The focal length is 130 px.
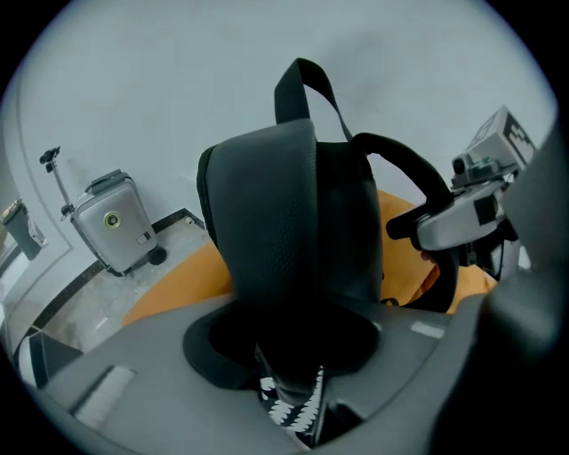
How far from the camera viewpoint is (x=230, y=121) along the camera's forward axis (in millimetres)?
554

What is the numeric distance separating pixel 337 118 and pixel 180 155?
999mm

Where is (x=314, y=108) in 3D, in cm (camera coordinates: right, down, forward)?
(11.3, -43.4, 39.6)

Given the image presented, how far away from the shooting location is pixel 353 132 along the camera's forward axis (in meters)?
0.38

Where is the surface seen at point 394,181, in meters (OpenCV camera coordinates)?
(0.406, -0.163, 0.398)

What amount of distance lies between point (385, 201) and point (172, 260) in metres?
1.17

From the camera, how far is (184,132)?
26.62 inches

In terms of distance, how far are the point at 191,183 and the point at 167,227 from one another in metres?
0.46

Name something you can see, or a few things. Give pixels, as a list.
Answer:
- backpack (285,232)

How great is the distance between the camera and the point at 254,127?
0.53m

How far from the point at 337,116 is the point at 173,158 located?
3.318 ft

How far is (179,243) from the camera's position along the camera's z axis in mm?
863

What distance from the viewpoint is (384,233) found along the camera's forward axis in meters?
0.31

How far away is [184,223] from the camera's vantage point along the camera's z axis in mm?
1003

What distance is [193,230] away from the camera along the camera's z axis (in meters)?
0.98
